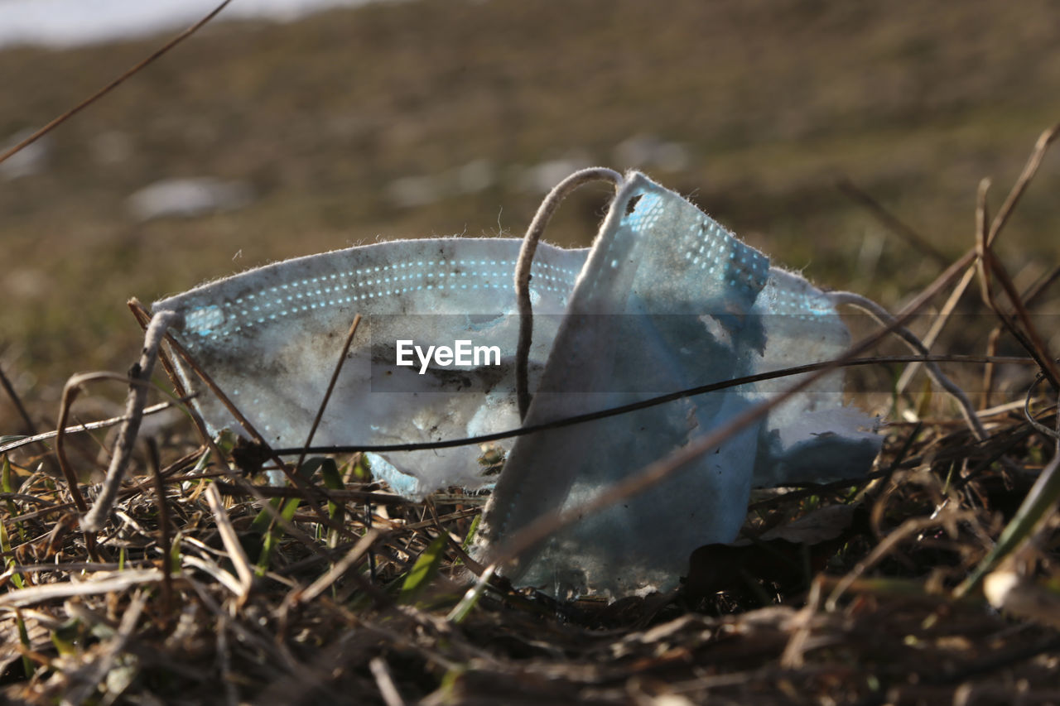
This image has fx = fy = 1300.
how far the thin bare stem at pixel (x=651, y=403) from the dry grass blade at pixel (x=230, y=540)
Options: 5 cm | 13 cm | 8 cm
8 cm
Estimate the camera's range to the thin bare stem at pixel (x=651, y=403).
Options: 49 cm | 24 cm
24 cm
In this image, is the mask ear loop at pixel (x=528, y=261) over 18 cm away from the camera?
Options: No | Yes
Yes
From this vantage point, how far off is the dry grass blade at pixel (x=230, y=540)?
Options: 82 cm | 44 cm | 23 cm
23 cm
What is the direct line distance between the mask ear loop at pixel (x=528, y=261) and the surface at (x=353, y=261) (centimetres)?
4 cm
